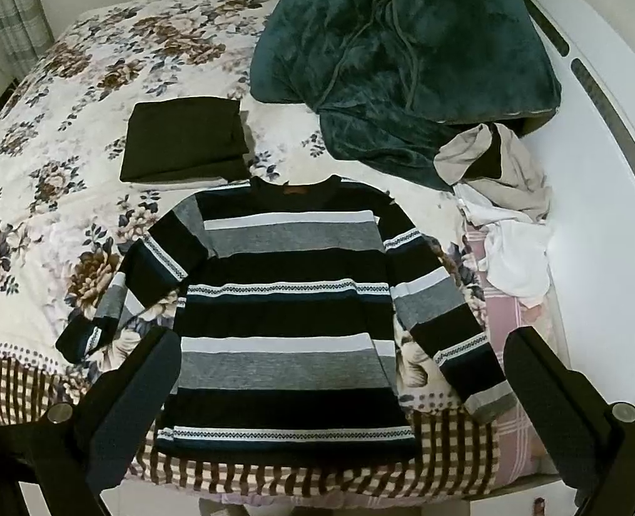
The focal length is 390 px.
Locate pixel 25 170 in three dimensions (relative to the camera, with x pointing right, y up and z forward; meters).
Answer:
(-0.809, 0.217, 0.821)

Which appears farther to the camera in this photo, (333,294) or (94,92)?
(94,92)

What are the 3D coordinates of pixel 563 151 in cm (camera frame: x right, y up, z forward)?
(59.0, 24.4, 76.5)

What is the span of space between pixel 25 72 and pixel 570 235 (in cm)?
268.0

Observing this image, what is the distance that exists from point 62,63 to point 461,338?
154.2 cm

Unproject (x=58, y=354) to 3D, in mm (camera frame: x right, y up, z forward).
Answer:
(-488, -191, 594)

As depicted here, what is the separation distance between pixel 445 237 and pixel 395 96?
388mm

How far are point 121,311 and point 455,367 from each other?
596 millimetres

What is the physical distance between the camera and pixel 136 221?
73.8 cm

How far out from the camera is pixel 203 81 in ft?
3.139

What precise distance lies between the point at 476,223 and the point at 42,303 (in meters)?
0.908

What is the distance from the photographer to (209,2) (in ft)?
4.014

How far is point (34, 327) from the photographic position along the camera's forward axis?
615mm

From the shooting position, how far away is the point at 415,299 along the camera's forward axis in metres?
0.660

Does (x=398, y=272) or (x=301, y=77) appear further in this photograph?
(x=301, y=77)

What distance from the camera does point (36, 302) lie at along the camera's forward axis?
0.640 metres

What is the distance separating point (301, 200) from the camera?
0.773 meters

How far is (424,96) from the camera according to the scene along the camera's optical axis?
2.755 feet

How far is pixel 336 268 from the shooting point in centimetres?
70.6

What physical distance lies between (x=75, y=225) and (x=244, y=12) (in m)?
0.944
